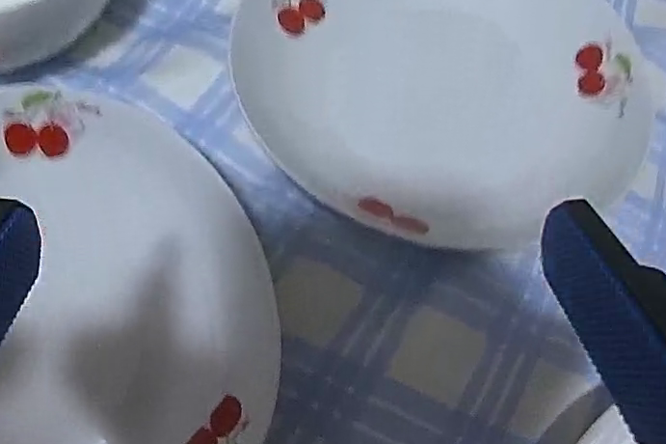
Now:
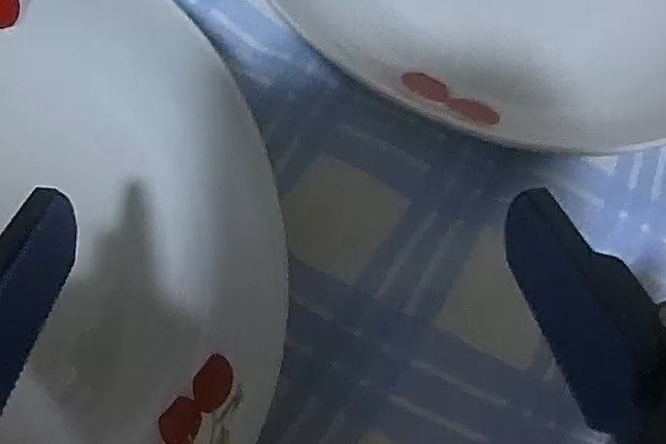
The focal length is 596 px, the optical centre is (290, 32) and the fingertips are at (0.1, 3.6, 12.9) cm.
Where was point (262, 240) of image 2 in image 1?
[261, 315]
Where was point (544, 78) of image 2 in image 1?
[467, 197]
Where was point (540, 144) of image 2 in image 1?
[461, 246]
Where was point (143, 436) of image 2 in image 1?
out of view
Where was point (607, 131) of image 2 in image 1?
[515, 235]
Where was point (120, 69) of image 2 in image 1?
[149, 191]
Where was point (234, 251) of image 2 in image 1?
[240, 323]
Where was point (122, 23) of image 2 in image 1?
[152, 158]
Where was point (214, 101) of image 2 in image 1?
[224, 216]
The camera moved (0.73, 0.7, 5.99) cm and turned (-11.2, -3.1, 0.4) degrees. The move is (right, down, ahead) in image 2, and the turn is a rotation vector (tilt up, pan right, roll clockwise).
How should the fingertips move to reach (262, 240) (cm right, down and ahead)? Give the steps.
In image 1: (261, 315)
Lens distortion: too large to triangulate
Estimated depth ≈ 12.1 cm
Right of the camera ≈ -0.6 cm
Down from the camera ≈ 4.4 cm
Offset = (right, down, depth) - fingertips = (-0.6, 4.4, 12.1) - (0.1, 3.6, 12.9) = (-0.7, 0.8, -0.8) cm
If I closed now, would that point be between the fingertips? yes
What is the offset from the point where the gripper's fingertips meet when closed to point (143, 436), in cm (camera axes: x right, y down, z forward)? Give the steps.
In image 1: out of view, so can't triangulate
Estimated depth ≈ 11.2 cm
Right of the camera ≈ -3.4 cm
Down from the camera ≈ 9.4 cm
Offset = (right, down, depth) - fingertips = (-3.4, 9.4, 11.2) - (0.1, 3.6, 12.9) = (-3.5, 5.8, -1.7) cm
If I closed now, would that point be between the fingertips? no
